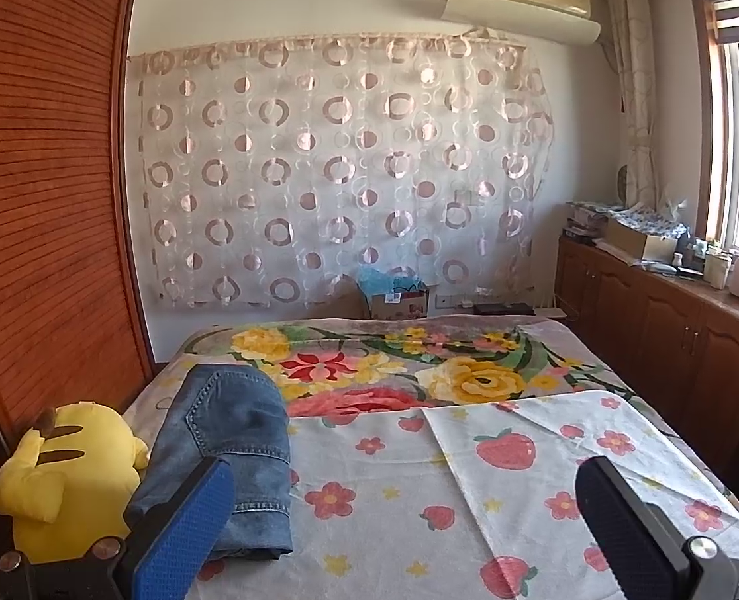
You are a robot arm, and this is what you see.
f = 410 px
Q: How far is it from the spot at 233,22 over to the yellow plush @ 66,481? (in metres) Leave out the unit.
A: 2.13
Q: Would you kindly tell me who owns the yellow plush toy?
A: Sorry, I can't tell from the photo.
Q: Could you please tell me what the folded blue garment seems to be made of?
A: It seems to be made of denim.
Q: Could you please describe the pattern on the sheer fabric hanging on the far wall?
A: It has a pattern of rings and solid dots in pinkish-brown tones.
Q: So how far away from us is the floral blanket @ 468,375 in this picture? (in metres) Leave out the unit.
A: 1.16
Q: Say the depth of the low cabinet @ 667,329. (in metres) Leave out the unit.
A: 1.33
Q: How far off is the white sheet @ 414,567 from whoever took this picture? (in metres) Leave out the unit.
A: 0.30
